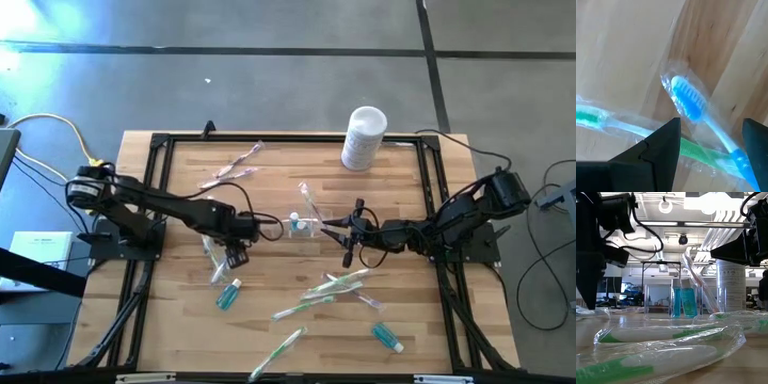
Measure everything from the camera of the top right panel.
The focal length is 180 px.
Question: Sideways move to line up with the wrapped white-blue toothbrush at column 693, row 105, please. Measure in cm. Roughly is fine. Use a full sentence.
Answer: The off-center distance of the wrapped white-blue toothbrush at column 693, row 105 from the gripper centerline is 1 centimetre to the left.

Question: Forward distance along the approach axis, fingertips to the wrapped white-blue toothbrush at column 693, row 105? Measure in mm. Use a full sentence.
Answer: The approach-axis offset between the TCP and the wrapped white-blue toothbrush at column 693, row 105 is 19 millimetres.

